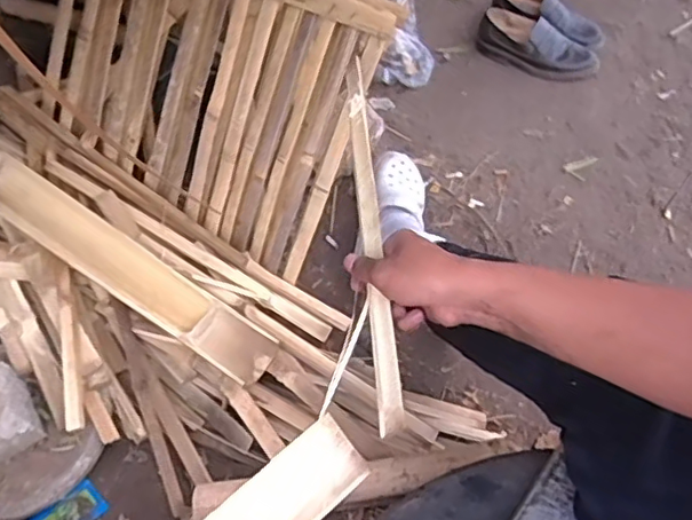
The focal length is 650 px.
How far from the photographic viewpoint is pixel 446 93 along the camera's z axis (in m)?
1.38

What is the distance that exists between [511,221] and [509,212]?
2.2cm

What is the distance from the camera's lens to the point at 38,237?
94.8 cm

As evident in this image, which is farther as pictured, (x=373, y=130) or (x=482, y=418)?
(x=373, y=130)

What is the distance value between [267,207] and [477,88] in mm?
642

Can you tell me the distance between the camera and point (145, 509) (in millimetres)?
890

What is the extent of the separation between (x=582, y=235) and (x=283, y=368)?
583 millimetres

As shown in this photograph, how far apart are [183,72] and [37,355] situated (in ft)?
1.48

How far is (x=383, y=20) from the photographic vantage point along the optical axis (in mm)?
853

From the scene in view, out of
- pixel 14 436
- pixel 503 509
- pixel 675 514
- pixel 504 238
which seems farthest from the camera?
pixel 504 238

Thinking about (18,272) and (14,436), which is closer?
(14,436)

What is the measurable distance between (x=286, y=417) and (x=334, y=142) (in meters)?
0.39

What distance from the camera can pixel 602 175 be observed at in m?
1.22

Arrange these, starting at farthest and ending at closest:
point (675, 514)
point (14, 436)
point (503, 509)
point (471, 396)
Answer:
point (471, 396)
point (14, 436)
point (503, 509)
point (675, 514)

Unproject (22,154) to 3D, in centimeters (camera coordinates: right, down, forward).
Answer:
(-51.9, -17.2, 109.1)

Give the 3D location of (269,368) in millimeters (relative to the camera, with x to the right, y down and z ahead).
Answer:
(-104, 149, 915)

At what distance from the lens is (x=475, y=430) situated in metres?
0.93

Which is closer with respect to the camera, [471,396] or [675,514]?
[675,514]

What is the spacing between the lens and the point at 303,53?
35.94 inches

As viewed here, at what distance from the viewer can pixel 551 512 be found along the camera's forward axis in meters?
0.59

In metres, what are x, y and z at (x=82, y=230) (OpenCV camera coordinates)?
(-0.371, -0.042, 0.955)

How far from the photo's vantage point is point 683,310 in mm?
456

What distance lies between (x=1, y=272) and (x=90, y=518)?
0.37 meters
